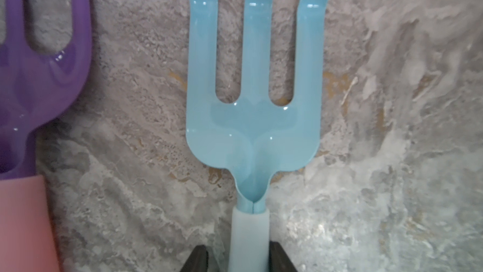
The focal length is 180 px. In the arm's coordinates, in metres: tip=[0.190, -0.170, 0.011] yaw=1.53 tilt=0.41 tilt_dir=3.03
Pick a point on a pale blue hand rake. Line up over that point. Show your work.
Pale blue hand rake: pixel (256, 138)
Spot straight below the gripper: (237, 250)
Error right in the image: about 0.009 m
Error up in the image: about 0.054 m
Image right, in the arm's axes = (cos(yaw), sin(yaw)) = (cos(1.53), sin(1.53)) = (0.041, 0.999)
Image up, in the arm's axes = (-sin(yaw), cos(yaw)) = (-0.999, 0.041)
Move = error right * image right + error up * image up = 0.009 * (0.041, 0.999) + 0.054 * (-0.999, 0.041) = (-0.054, 0.011) m
New position = tip + move = (0.190, -0.170) + (-0.054, 0.011) = (0.136, -0.159) m
Distance to move = sqrt((-0.054)^2 + 0.011^2) = 0.055 m
Lined up to begin with (within 0.02 m)? 0.055 >= 0.02, so no
